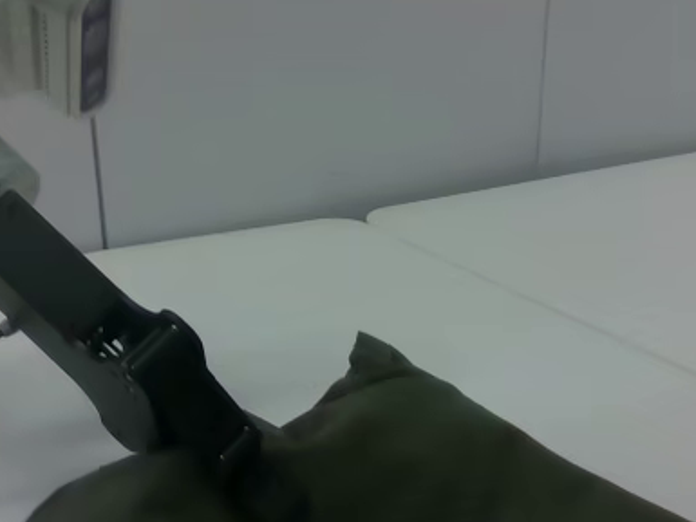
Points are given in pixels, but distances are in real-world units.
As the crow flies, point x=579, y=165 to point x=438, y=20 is 19.8 centimeters.
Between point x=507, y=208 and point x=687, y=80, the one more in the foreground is point x=507, y=208.
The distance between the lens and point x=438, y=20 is 86.6 centimeters.
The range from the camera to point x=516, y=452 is 45.9 centimeters.
